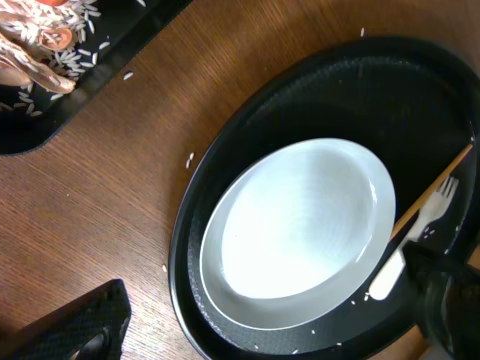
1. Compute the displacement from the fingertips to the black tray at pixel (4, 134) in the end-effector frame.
left: 148 mm, up: 20 mm and forward: 90 mm
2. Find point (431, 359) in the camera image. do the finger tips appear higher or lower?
higher
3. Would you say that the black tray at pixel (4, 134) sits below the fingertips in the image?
no
